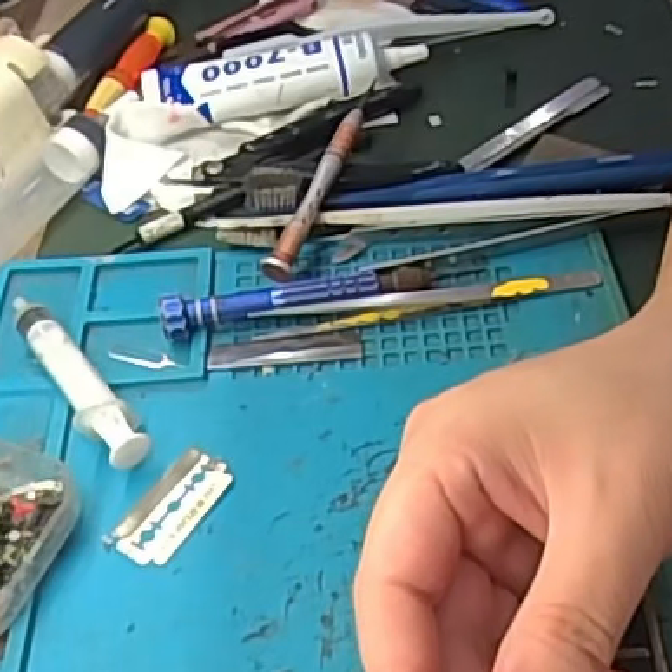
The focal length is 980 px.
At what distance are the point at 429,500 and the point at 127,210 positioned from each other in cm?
25.2

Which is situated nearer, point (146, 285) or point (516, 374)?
point (516, 374)

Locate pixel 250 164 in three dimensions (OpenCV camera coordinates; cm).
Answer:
(-3.7, -7.6, 43.4)

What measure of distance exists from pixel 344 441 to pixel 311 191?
0.111 meters

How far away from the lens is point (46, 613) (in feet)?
1.004

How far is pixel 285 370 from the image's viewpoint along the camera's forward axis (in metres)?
0.362

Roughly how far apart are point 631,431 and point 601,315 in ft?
0.504

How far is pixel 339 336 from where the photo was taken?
0.370 metres

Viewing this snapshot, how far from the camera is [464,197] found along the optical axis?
1.317 ft

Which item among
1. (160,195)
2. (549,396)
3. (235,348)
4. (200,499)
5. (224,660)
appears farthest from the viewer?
(160,195)

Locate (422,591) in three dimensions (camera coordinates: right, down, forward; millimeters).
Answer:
(20, 57, 221)

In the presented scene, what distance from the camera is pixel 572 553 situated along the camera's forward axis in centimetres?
21.4

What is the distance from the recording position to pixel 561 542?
0.216m

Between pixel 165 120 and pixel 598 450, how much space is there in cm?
29.4

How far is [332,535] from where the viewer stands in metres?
0.315

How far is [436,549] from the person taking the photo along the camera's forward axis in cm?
22.5

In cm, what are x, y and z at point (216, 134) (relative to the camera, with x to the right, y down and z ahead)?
(-5.6, -9.4, 45.9)

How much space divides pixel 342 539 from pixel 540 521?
98 mm

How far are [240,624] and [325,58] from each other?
0.876 ft

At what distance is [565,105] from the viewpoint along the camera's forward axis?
1.488 ft

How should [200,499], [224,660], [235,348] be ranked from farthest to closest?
[235,348]
[200,499]
[224,660]

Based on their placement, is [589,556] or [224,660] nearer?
[589,556]

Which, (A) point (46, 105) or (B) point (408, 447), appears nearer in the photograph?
(B) point (408, 447)
